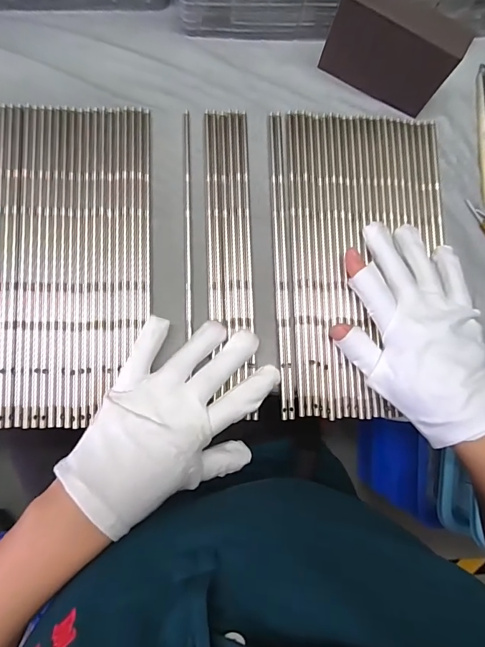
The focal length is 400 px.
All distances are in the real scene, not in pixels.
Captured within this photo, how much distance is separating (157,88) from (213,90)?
0.152ft

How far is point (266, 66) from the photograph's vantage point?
352 mm

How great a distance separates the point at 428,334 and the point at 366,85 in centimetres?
21.9

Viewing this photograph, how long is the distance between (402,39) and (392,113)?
6.1 cm

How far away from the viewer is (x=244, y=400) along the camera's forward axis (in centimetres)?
29.5

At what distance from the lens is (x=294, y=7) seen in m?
0.33

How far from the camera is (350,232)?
340mm

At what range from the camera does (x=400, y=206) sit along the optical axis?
0.35 meters

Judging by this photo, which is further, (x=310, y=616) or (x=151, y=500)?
(x=151, y=500)

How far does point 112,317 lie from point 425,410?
244mm

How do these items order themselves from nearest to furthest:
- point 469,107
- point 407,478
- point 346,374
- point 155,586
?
point 155,586, point 346,374, point 469,107, point 407,478

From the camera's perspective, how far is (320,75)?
1.160 ft

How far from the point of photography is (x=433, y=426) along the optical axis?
11.58 inches

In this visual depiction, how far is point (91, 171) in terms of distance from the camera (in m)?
0.33

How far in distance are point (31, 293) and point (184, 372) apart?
13.7cm

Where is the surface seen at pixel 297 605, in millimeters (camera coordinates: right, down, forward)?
(27, 137, 193)

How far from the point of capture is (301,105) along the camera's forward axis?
1.143ft

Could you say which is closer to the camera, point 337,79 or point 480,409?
point 480,409

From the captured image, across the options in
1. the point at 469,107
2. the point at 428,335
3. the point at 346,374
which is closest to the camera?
the point at 428,335

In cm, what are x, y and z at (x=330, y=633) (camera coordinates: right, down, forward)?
(3.9, 13.9, 17.9)

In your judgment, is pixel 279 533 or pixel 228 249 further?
pixel 228 249

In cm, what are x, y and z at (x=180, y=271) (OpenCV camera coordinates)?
(-5.1, -4.2, 32.5)

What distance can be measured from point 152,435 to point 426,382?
19.6 centimetres
